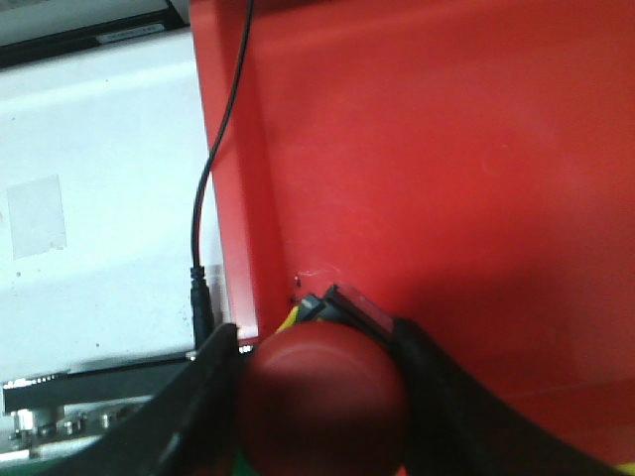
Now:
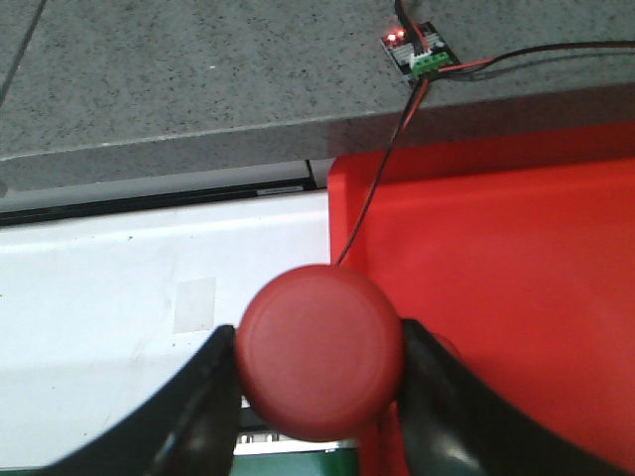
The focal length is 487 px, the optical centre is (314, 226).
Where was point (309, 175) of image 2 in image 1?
[167, 5]
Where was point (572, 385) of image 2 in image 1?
[531, 263]
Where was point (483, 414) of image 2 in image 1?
on the gripper
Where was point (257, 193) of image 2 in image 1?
[98, 41]
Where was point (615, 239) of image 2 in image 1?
[591, 61]
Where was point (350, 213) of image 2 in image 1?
[230, 62]
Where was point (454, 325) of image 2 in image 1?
[385, 205]
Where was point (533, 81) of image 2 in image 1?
out of view
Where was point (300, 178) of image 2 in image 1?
[156, 12]
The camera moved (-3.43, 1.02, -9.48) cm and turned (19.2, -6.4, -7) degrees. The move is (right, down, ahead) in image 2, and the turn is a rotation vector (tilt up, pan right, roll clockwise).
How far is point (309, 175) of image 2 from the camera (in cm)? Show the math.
In image 1: (167, 5)
Lens distortion: small
With the camera's turn undone = (167, 5) rotated by (-19.2, 6.4, 7) degrees = (251, 173)
Disparity in x = 251 - 309 = -58 px
Pixels from centre = 251 - 314 = -63 px
Depth = (focal length × move right - pixels from centre × move ahead) / disparity = (487 × (-3.43) - (-63) × (-9.48)) / (-58) = (-1670.41 - 597.24) / (-58) = -2267.65 / (-58) = 39.1 cm
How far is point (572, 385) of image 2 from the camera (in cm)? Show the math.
In image 1: (531, 263)
Lens distortion: small
With the camera's turn undone = (531, 263) rotated by (-19.2, 6.4, 7) degrees = (609, 482)
Disparity in y = 482 - 385 = 97 px
Pixels from centre = 482 - 226 = 256 px
Depth = (focal length × move down - pixels from centre × move ahead) / disparity = (487 × 1.02 - 256 × (-9.48)) / 97 = (496.74 - (-2426.88)) / 97 = 2923.62 / 97 = 30.1 cm
